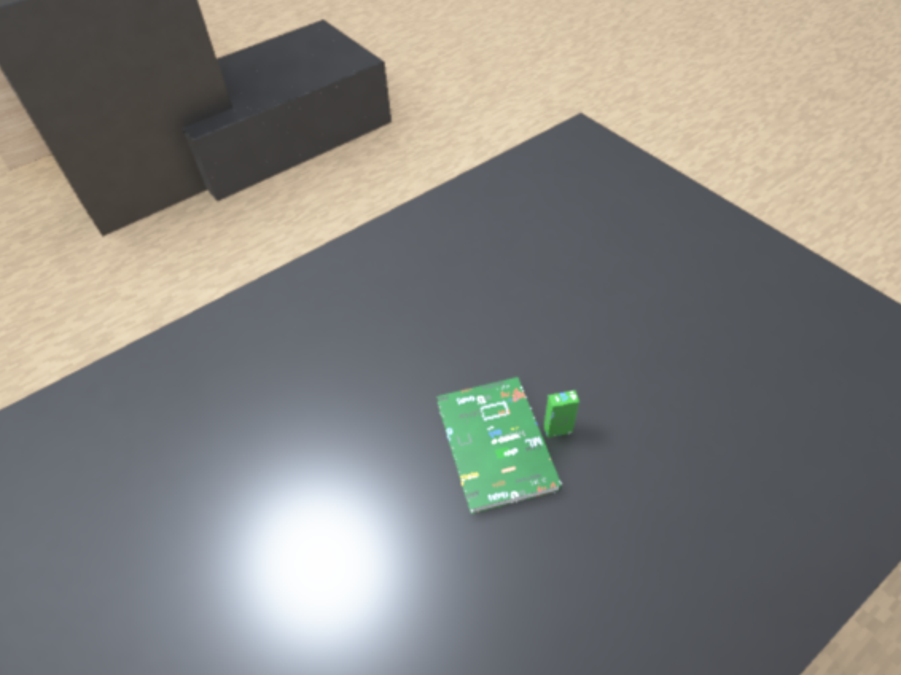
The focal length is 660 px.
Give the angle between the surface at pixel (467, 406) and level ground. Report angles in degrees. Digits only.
0

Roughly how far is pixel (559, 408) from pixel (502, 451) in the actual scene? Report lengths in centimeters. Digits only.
11

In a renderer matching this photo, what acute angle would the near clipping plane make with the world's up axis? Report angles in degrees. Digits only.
51

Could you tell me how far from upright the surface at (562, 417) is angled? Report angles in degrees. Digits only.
0

